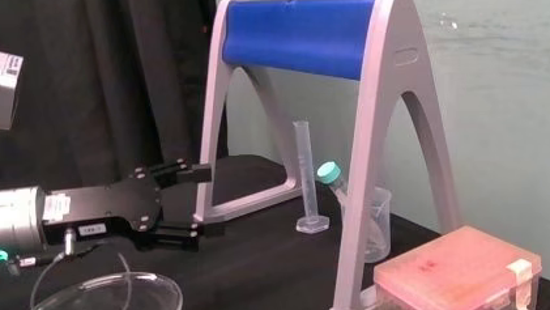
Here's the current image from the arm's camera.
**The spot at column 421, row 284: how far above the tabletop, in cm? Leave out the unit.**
5.4

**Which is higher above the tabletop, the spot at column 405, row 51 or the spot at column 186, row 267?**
spot at column 405, row 51

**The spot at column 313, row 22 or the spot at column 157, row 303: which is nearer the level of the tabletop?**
spot at column 157, row 303

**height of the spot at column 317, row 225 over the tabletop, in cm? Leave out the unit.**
0.0

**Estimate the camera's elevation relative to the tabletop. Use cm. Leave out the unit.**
29.0

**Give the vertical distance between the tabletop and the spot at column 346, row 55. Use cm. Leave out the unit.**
22.3

